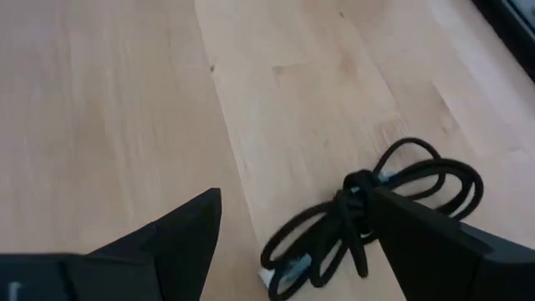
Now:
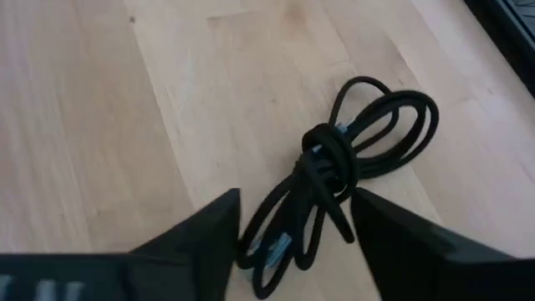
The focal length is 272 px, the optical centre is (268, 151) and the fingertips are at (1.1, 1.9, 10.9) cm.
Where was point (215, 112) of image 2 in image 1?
[276, 150]
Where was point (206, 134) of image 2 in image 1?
[268, 169]
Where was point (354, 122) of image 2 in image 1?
[395, 175]
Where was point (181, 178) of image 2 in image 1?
[246, 207]
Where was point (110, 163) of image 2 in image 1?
[190, 188]
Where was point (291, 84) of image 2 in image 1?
[342, 128]
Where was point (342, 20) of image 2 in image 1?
[391, 72]
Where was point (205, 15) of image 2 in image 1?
[271, 64]
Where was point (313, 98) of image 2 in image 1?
[361, 142]
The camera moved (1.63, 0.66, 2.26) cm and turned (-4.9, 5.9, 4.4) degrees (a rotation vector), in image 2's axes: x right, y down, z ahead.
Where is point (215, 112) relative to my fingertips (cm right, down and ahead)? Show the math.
Same point in image 1: (276, 150)
Lens distortion: small
Without the rotation = (276, 150) rotated by (4.9, -5.9, -4.4) degrees = (247, 127)
Disparity in x = 247 - 215 = 32 px
Pixels from centre = 247 - 268 = -21 px
Depth = (focal length * move right - pixels from centre * move ahead) / disparity = (272 * 1.63 - (-21) * 2.26) / 32 = (443.36 - (-47.46)) / 32 = 490.82 / 32 = 15.3 cm
Right of the camera = (x - centre x) * depth / focal length = (215 - 268) * 15.3 / 272 = -3.0 cm
Down from the camera = (y - centre y) * depth / focal length = (112 - 151) * 15.3 / 272 = -2.2 cm
Offset = (right, down, depth) - fingertips = (-3.0, -2.2, 15.3) - (1.1, 1.9, 10.9) = (-4.1, -4.1, 4.4) cm
Is that point where the fingertips would close? no
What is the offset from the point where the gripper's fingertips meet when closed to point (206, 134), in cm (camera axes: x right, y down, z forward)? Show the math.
Same point in image 1: (268, 169)
Lens distortion: small
Without the rotation = (268, 169) rotated by (4.9, -5.9, -4.4) degrees = (240, 147)
Disparity in x = 240 - 206 = 34 px
Pixels from centre = 240 - 268 = -28 px
Depth = (focal length * move right - pixels from centre * move ahead) / disparity = (272 * 1.63 - (-28) * 2.26) / 34 = (443.36 - (-63.28)) / 34 = 506.64 / 34 = 14.9 cm
Right of the camera = (x - centre x) * depth / focal length = (206 - 268) * 14.9 / 272 = -3.4 cm
Down from the camera = (y - centre y) * depth / focal length = (134 - 151) * 14.9 / 272 = -0.9 cm
Offset = (right, down, depth) - fingertips = (-3.4, -0.9, 14.9) - (1.1, 1.9, 10.9) = (-4.5, -2.8, 4.0) cm
Is that point where the fingertips would close? no
